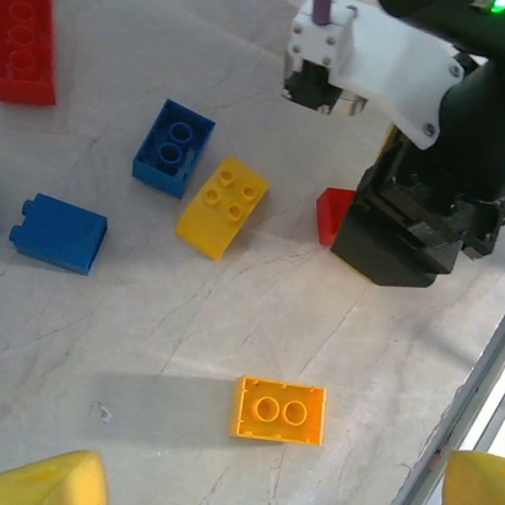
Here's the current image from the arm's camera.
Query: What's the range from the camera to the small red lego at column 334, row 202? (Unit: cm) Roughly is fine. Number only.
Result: 30
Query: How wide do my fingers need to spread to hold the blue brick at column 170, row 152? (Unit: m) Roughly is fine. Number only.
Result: 0.03
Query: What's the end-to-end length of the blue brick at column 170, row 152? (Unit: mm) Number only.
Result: 51
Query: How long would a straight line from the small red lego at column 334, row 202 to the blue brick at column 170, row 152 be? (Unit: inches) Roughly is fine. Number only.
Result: 4
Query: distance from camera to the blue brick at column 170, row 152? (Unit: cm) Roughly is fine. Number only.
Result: 28
